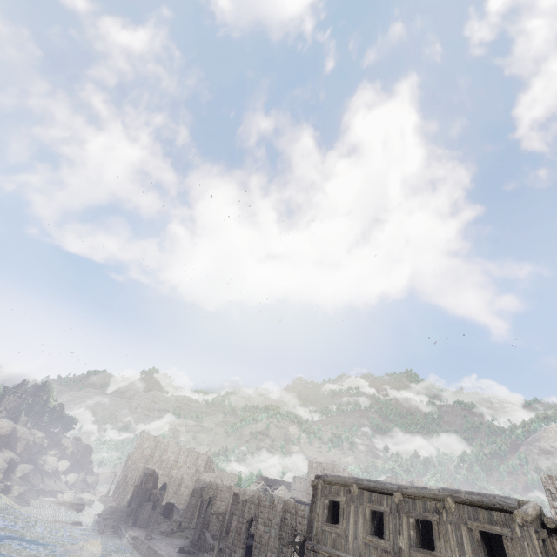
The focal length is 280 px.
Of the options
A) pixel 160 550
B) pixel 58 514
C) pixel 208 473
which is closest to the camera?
pixel 160 550

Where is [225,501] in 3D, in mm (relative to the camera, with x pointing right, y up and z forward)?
(-9300, -39427, 49188)

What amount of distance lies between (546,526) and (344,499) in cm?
780

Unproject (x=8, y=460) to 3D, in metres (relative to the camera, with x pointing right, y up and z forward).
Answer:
(-73.93, -49.88, 76.19)

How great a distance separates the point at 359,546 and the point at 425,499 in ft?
12.5

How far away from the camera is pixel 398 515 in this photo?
1208 cm

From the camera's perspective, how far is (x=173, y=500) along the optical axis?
200 ft

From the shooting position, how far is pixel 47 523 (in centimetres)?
4125

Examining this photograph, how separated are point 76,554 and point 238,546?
17.0 meters

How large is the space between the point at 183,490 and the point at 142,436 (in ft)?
50.2

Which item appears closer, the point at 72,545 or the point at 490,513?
the point at 490,513

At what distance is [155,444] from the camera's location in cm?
6350

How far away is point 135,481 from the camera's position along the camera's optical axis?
2121 inches

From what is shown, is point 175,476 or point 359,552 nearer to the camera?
point 359,552

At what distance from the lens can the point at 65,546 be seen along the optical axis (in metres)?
30.3

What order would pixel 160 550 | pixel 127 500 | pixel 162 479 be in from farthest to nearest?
pixel 162 479 → pixel 127 500 → pixel 160 550

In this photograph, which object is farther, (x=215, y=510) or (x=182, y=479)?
(x=182, y=479)

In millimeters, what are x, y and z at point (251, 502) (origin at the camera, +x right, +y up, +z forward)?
(-2989, -25234, 31359)

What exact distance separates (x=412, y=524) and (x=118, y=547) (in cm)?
4237

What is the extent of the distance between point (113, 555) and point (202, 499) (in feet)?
56.4

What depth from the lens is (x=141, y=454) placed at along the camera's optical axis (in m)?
61.1

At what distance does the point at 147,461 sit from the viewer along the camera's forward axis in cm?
6144

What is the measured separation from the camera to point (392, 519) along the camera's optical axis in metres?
12.2
